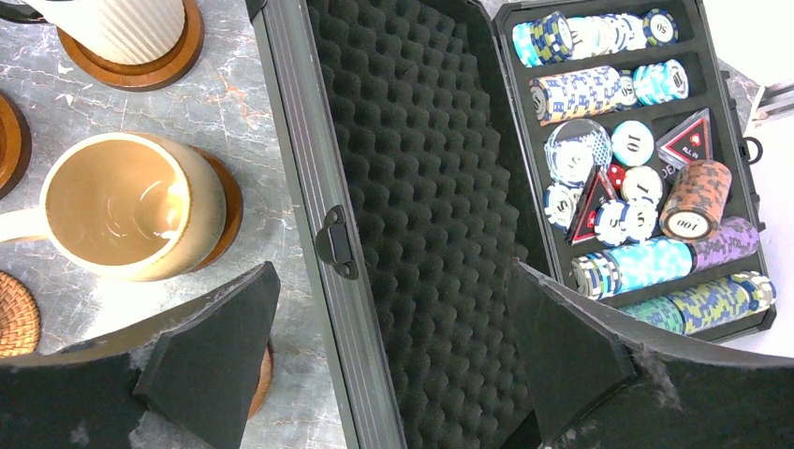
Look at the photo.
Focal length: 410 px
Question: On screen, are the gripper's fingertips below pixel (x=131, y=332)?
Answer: no

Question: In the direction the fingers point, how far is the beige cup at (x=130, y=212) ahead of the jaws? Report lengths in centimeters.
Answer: 11.8 centimeters

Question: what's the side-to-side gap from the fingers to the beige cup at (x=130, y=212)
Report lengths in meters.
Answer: left by 0.198 meters

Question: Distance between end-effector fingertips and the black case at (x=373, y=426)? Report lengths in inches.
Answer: 3.3 inches

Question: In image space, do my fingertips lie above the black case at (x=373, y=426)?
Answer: yes

